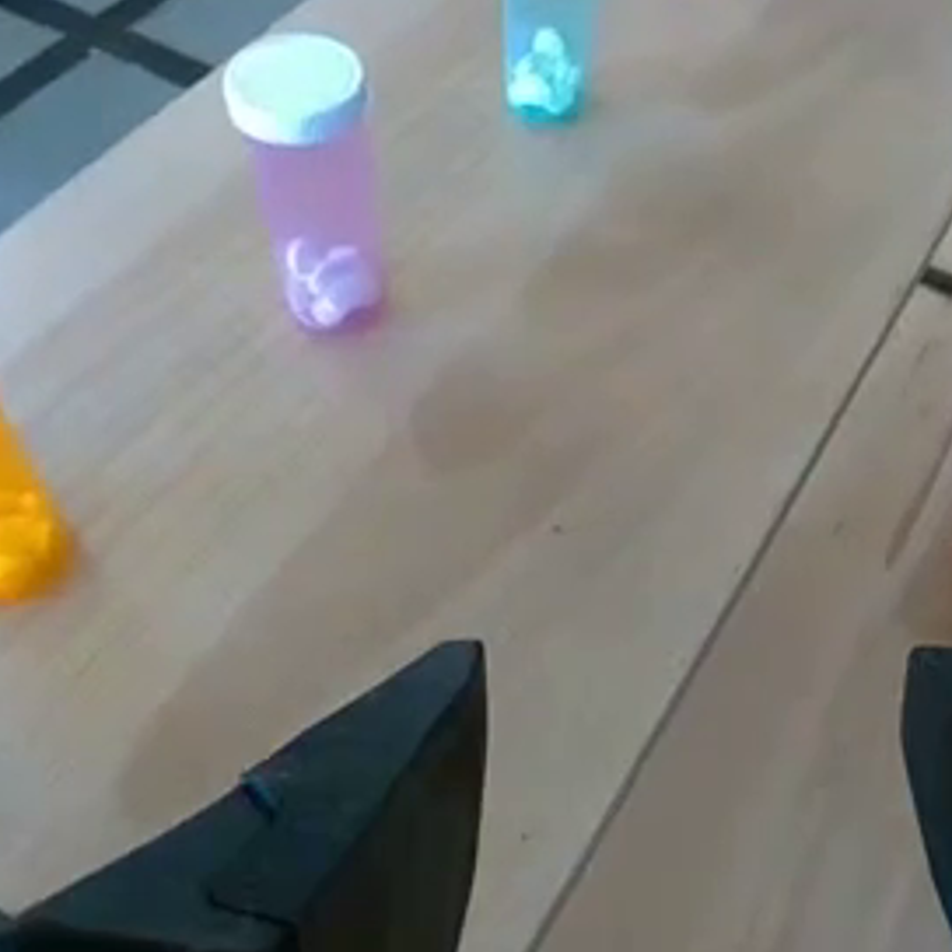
(1) Judging by the image, how wide do you think the pink bottle located at (299, 71) is? Report lengths in mm. Don't use digits.
Solution: twenty-three millimetres
(2) What's the real length of the pink bottle located at (299, 71), longest dimension? Report lengths in mm. Don't use digits.
Solution: sixty-three millimetres
